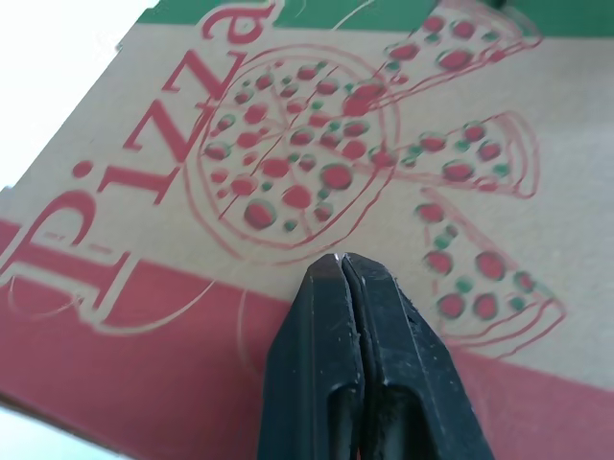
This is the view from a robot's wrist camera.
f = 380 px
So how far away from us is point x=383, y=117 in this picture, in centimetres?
Around 12.6 cm.
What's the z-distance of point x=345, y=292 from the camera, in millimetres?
Its depth is about 73 mm.
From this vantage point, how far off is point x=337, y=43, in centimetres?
The camera is 14.7 cm from point x=337, y=43.
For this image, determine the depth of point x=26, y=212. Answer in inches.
Approximately 5.3 in.
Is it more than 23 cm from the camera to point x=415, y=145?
Nope.
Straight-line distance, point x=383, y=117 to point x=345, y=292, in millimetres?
About 75 mm apart.
